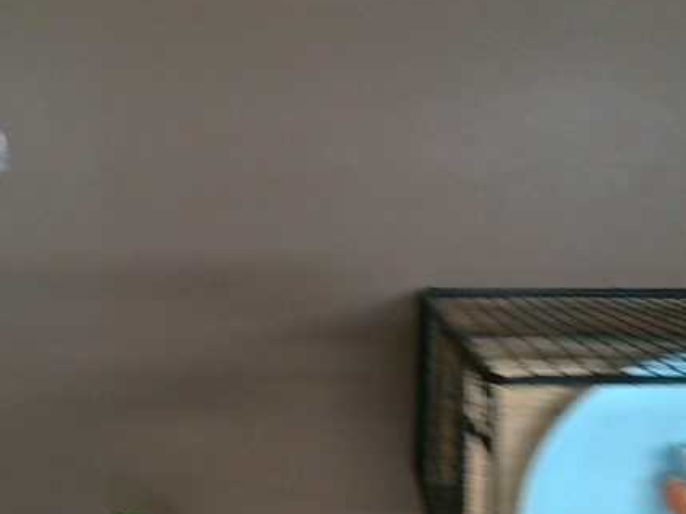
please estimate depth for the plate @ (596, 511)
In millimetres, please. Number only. 348
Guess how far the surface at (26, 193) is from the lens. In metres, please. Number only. 0.492
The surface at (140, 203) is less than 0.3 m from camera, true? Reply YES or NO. NO
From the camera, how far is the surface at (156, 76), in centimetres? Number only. 48.3
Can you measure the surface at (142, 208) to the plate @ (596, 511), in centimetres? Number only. 38.4
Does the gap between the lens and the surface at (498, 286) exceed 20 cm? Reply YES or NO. YES
